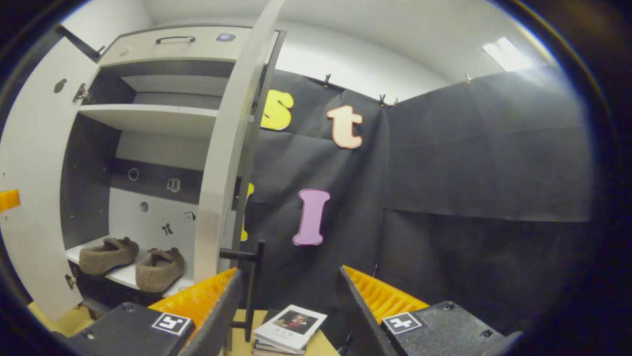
- Can you see whether point 168,260 or point 313,106 is farther from the camera? Answer in a sentence.
- Point 313,106 is further away.
- Check which of point 417,197 and point 143,262 is farther from the camera. Answer in a sentence.
- Point 417,197 is the more distant one.
- Between point 251,238 and point 372,77, which is at greater depth? Tell me briefly.
- Point 372,77, by depth.
